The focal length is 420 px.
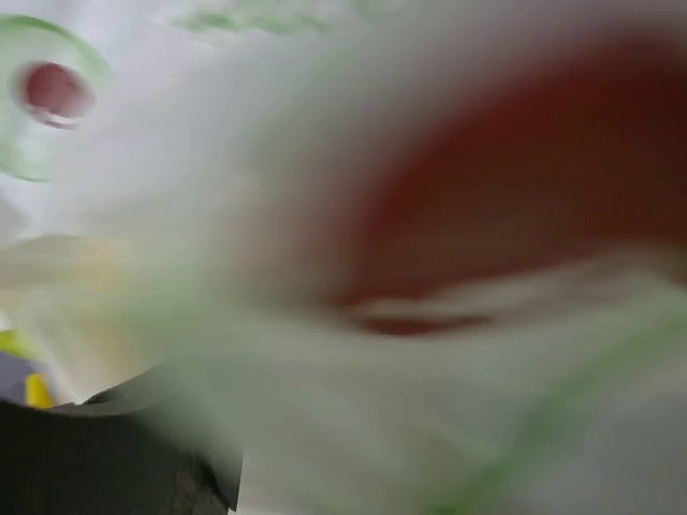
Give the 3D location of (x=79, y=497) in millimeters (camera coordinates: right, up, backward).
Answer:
(-32, -29, -50)

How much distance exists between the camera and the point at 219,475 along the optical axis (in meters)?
0.097

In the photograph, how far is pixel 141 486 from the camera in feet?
0.203

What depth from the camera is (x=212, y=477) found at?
0.297 ft

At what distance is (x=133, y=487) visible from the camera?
0.060m

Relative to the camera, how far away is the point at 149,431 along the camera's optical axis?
6.1cm

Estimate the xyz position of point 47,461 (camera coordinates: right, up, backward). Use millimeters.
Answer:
(-32, -22, -45)

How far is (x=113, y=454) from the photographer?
0.052 metres

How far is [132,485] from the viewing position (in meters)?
0.060

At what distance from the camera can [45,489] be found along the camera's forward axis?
0.045m

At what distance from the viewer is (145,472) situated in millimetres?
60

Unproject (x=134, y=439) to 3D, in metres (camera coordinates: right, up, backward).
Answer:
(-0.028, -0.024, -0.056)
